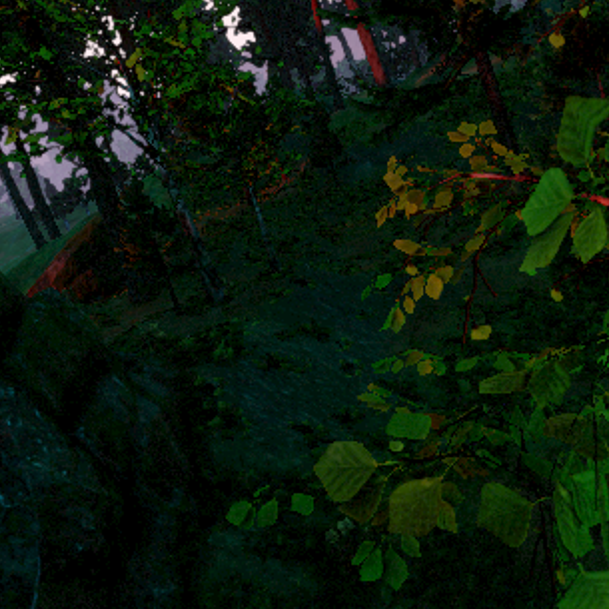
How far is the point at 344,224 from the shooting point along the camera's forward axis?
27361 millimetres

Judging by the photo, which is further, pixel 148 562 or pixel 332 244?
pixel 332 244

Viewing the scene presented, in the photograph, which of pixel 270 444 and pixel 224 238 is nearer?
pixel 270 444

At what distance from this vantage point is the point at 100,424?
8331mm

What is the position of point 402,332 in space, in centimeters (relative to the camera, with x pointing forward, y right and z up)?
(1717, 253, -65)

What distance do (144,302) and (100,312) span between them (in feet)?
5.07

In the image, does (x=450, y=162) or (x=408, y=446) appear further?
(x=450, y=162)

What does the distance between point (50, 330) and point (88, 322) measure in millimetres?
898

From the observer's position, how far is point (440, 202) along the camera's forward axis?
168 inches

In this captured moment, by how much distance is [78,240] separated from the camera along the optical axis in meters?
26.4

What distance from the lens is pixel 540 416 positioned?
10.8 feet

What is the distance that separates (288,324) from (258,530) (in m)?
7.55

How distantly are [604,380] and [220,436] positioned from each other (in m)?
7.27

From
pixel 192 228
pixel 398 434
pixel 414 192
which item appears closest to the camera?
pixel 398 434

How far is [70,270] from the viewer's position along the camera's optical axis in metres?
26.0

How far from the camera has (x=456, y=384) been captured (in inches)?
559

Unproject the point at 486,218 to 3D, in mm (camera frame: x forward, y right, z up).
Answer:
(3799, 1065, 524)

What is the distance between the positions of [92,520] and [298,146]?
34380 millimetres

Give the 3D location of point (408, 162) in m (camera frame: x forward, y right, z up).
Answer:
(29.23, 4.74, 6.65)

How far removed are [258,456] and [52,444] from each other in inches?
144

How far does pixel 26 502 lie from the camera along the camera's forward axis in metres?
6.38

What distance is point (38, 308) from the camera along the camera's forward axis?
909 cm

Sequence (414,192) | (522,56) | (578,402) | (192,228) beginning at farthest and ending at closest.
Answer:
1. (192,228)
2. (522,56)
3. (578,402)
4. (414,192)
